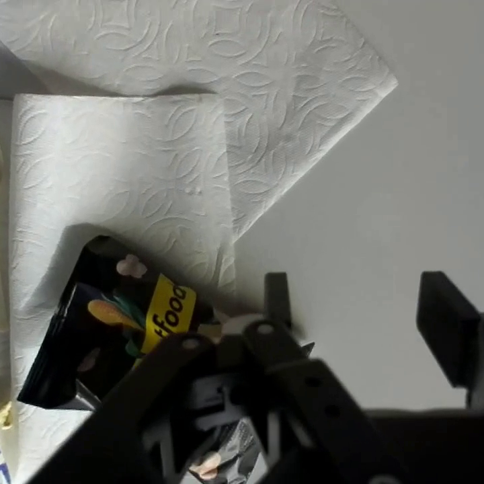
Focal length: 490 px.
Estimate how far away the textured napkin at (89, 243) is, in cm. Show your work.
Actual size ~ 14.7 cm
Opposite edges: (10, 244), (232, 243)
Apparent size = sqrt((232 - 10)**2 + (244 - 243)**2) = 222 px
Distance from the camera = focal length * actual size / apparent size = 490 * 14.7 / 222 = 32.4 cm
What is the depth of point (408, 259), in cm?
37.8
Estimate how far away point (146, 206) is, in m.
0.354
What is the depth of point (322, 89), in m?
0.353
